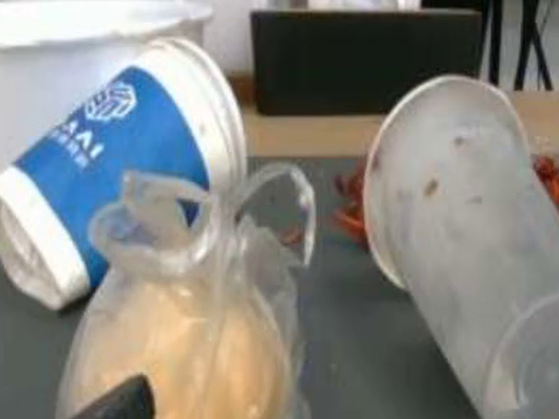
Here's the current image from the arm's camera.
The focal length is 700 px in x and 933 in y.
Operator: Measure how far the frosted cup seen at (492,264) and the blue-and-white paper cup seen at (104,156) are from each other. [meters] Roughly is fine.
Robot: 0.21 meters
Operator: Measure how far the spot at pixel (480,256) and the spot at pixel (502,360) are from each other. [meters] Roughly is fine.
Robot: 0.04 meters
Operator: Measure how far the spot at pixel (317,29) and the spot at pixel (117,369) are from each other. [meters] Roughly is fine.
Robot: 0.50 meters
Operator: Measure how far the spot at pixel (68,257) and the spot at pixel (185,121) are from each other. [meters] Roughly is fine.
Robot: 0.08 meters
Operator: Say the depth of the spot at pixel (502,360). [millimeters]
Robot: 229 millimeters
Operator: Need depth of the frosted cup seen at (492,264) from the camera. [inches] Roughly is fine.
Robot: 10 inches
